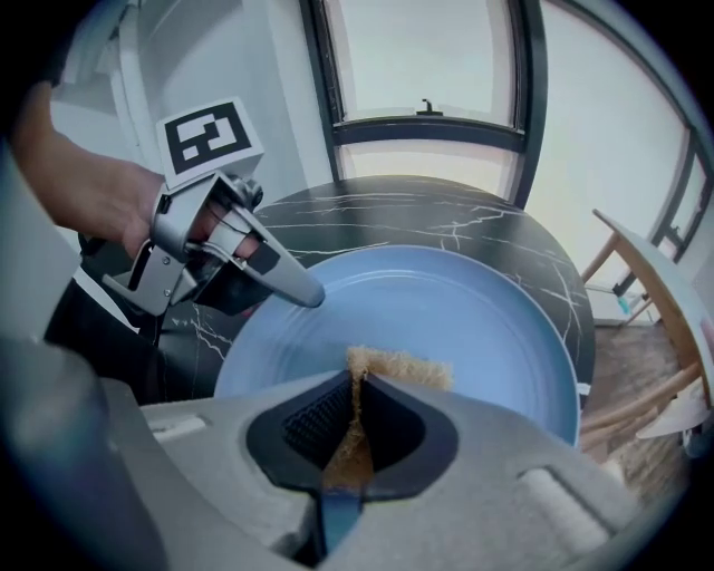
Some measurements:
The tan sponge located at x=384, y=367 and the spot at pixel x=495, y=228 are 30 cm apart.
The distance separating the spot at pixel x=337, y=323 and the spot at pixel x=422, y=146 is roughly 89 cm.
The Euclidean distance from the spot at pixel x=231, y=203 to the spot at pixel x=289, y=356 measures 12 cm.
